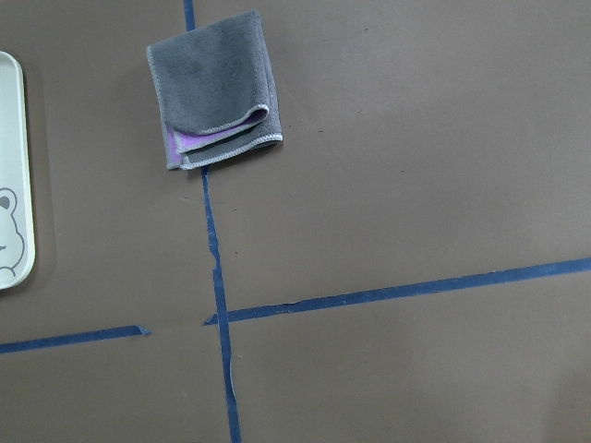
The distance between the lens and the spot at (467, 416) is 34 cm.
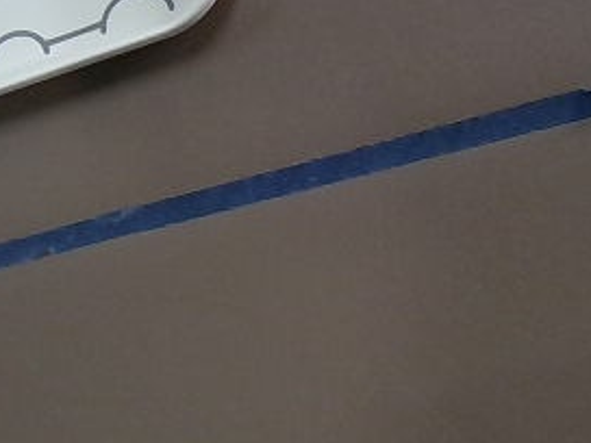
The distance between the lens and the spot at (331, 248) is 35 cm.
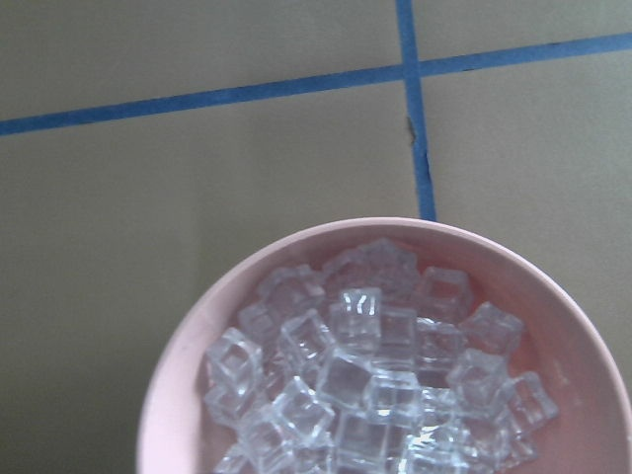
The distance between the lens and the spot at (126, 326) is 28 cm.
